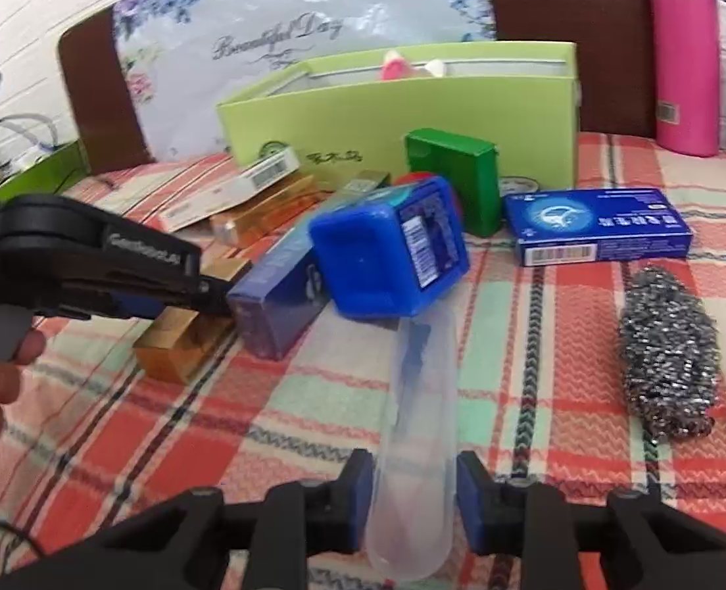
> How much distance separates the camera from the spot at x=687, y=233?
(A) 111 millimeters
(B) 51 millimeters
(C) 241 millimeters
C
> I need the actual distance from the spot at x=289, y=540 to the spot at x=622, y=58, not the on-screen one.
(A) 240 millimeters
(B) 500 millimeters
B
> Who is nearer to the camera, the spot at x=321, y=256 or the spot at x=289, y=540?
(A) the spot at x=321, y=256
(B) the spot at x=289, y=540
B
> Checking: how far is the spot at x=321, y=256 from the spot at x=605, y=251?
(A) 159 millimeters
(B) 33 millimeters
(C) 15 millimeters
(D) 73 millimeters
A
